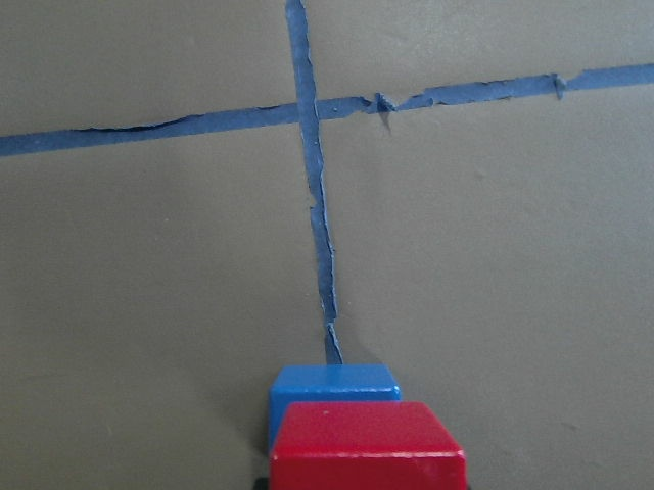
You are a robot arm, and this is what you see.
> Give me the direct distance from the surface at [155, 402] to the blue block near [334, 392]. Report lengths in centimeters.
9.7 centimeters
> Which one is farther, camera-wise: the surface at [323, 117] or the blue block near [334, 392]?
the surface at [323, 117]
> What is the depth value of the surface at [218, 197]? Report lengths in centimeters.
23.3 centimeters
> How far are the surface at [261, 387] and the surface at [33, 193] from each other? Report lengths in centimeters.
14.7 centimeters
> How distant is the surface at [32, 79] from the surface at [323, 117]? Report lengths in centimeters.
14.7 centimeters
> Depth to the surface at [33, 193], please. Report lengths in centimeters.
23.3 centimeters
> Distance between the surface at [510, 423] and the surface at [218, 197] please
Report lengths in centimeters.
17.8 centimeters
> What's the range from the camera to the surface at [155, 402]? Report lengths in centimeters.
22.7 centimeters
